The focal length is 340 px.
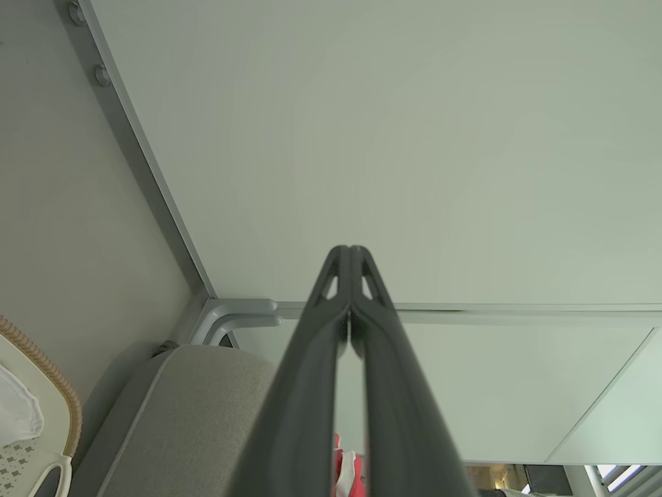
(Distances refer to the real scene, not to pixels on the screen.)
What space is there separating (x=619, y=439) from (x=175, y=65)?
165.0cm

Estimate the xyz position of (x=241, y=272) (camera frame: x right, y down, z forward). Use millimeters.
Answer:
(-218, 58, 822)

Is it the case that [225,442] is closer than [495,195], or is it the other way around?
[225,442]

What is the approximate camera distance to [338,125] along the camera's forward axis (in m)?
0.605

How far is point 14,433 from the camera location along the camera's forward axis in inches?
15.18

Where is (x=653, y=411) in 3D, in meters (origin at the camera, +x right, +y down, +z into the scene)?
(1.022, 0.516, 0.951)

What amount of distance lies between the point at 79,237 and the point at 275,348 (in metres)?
0.562

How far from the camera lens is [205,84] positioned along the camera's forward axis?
0.579 meters

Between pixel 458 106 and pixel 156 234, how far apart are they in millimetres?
721

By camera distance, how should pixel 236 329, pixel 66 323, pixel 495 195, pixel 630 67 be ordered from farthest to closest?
1. pixel 236 329
2. pixel 495 195
3. pixel 66 323
4. pixel 630 67

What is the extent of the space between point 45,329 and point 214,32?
0.546 metres

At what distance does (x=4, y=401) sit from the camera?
37.0cm

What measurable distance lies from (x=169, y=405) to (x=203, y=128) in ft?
1.704

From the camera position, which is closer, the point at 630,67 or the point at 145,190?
the point at 630,67

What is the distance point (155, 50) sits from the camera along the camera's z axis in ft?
1.817

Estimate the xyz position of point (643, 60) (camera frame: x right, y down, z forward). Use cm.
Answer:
(47.5, -28.8, 47.6)

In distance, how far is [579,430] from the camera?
103.1 centimetres

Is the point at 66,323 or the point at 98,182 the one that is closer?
the point at 66,323

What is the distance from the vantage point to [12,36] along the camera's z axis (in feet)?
1.612

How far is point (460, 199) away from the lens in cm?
66.5

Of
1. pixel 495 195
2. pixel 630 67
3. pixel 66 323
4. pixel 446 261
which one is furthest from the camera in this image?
pixel 446 261

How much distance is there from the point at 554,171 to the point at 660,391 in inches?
33.23

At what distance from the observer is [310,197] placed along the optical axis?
691mm
